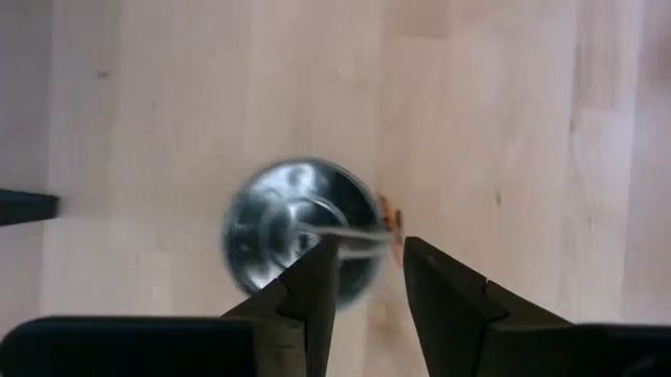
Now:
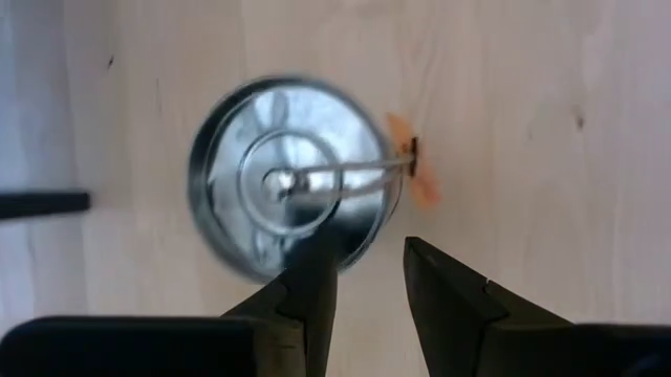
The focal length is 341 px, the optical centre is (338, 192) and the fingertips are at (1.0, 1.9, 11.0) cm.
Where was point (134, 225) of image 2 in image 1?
[106, 235]
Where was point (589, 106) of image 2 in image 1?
[505, 188]
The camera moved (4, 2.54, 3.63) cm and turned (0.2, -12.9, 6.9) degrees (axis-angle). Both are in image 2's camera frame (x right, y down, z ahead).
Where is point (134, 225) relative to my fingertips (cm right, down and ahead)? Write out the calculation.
In image 1: (106, 235)
Lens distortion: small
Corrected for the turn = (106, 235) rotated by (-0.2, 12.9, -6.9) degrees = (210, 252)
Shift in x = 210 - 134 = 76 px
Pixels from centre = 210 - 338 = -128 px
Depth = (focal length * move right - pixels from centre * move ahead) / shift = (341 * 4 - (-128) * 3.63) / 76 = (1364 - (-464.64)) / 76 = 1828.64 / 76 = 24.1 cm
Right of the camera: about -14.6 cm
Down from the camera: about 2.4 cm
Offset = (right, down, depth) - fingertips = (-14.6, 2.4, 24.1) - (1.0, 1.9, 11.0) = (-15.6, 0.5, 13.1) cm
Between the fingers? no
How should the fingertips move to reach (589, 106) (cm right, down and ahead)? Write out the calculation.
In image 1: (505, 188)
Lens distortion: small
Corrected for the turn = (505, 188) rotated by (-0.2, 12.9, -6.9) degrees = (612, 160)
Shift in y = 160 - 106 = 54 px
Pixels from centre = 160 - 192 = -32 px
Depth = (focal length * move down - pixels from centre * move ahead) / shift = (341 * 2.54 - (-32) * 3.63) / 54 = (866.14 - (-116.16)) / 54 = 982.3 / 54 = 18.2 cm
Right of the camera: about 13.6 cm
Down from the camera: about -4.7 cm
Offset = (right, down, depth) - fingertips = (13.6, -4.7, 18.2) - (1.0, 1.9, 11.0) = (12.6, -6.6, 7.2) cm
Between the fingers? no
